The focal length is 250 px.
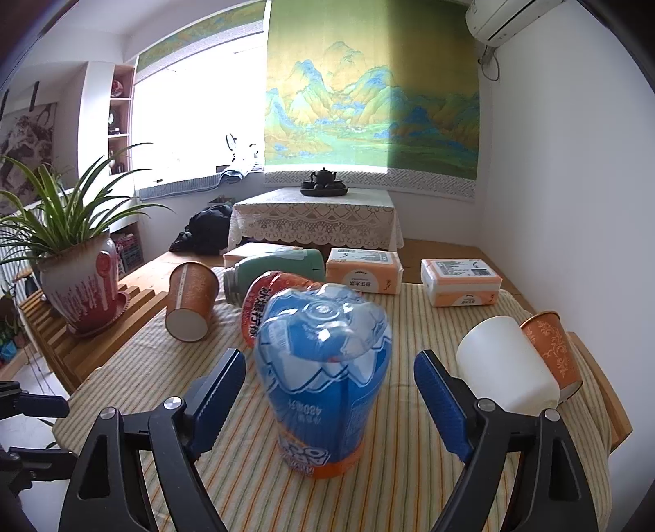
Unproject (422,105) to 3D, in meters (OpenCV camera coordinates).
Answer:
(0.618, -1.168, 1.279)

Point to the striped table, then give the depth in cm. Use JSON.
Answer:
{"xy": [409, 483], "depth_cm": 13.3}

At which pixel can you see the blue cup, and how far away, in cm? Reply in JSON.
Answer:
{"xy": [323, 381], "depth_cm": 9.1}

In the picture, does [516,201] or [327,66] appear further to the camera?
[327,66]

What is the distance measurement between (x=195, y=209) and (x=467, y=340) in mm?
2223

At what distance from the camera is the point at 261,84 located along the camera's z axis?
1.39 meters

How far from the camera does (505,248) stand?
123.3cm

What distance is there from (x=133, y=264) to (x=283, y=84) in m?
2.23

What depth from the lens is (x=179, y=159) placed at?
2007 millimetres

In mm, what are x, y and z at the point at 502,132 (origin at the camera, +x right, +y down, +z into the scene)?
(1101, -952, 1103)

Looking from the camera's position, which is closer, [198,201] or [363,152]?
[363,152]

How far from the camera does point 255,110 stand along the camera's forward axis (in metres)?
1.58

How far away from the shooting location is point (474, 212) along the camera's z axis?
5.059ft

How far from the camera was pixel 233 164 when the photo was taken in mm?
1750

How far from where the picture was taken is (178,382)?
8.28 inches

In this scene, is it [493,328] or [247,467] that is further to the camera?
[493,328]

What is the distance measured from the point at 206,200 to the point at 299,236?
49.38 inches

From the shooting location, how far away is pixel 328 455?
0.408ft

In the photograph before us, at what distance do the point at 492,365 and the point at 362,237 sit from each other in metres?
0.91
